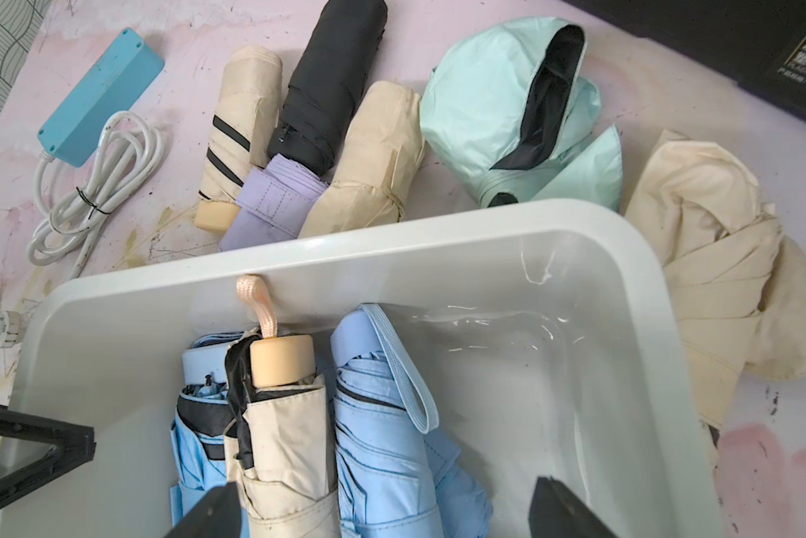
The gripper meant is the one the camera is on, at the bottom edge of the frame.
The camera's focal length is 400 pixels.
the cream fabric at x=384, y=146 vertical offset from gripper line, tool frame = 0.042 metres up
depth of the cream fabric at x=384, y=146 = 0.277 metres
